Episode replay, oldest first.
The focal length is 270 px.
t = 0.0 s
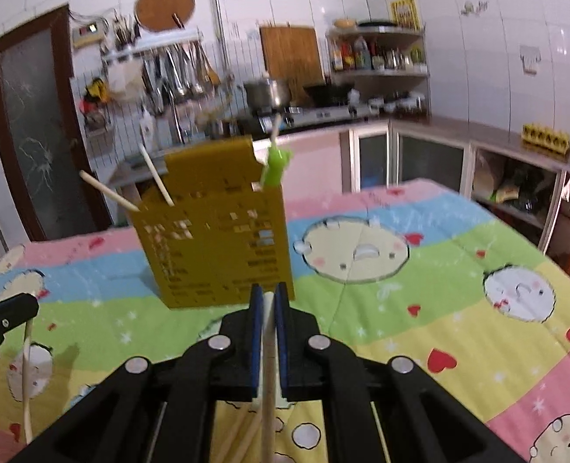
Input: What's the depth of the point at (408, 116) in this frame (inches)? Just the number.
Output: 59
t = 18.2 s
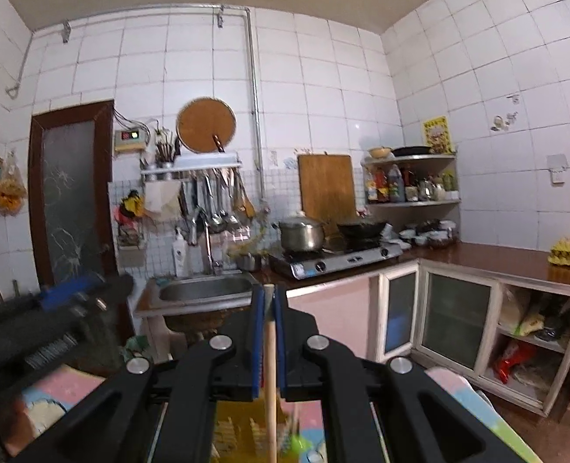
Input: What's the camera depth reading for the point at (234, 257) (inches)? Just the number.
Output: 63
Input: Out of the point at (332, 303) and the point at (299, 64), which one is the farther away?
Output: point at (299, 64)
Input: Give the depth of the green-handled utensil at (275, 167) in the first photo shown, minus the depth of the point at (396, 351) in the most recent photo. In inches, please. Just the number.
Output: -50
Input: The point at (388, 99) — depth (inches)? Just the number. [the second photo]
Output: 82
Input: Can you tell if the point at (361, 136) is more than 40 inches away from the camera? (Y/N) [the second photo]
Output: Y
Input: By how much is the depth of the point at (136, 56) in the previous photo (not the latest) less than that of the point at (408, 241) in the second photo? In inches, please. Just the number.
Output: 31
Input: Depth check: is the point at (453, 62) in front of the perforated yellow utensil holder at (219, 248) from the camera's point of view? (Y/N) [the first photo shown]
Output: N
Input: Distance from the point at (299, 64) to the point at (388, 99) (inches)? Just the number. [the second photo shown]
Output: 35
